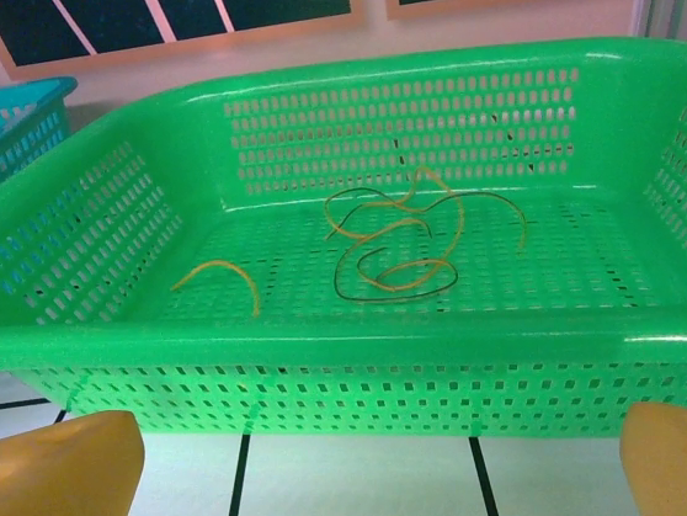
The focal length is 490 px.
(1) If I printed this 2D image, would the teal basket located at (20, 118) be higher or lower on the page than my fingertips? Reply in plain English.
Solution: The teal basket located at (20, 118) is higher in the 2D image.
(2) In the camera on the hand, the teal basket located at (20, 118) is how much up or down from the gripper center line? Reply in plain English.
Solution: Should be 9 millimetres up.
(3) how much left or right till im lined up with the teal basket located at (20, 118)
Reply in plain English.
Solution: It's 237 millimetres left.
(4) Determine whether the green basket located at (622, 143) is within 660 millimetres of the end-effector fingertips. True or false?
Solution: True
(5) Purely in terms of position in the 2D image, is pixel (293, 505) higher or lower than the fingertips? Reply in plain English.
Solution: In the 2D image, pixel (293, 505) appears lower than the fingertips.
